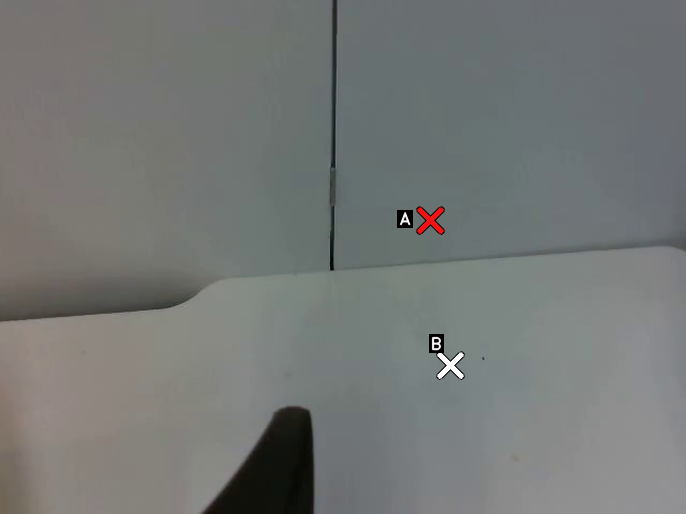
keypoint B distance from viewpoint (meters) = 0.594
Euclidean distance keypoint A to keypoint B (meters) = 0.136
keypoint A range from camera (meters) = 0.606
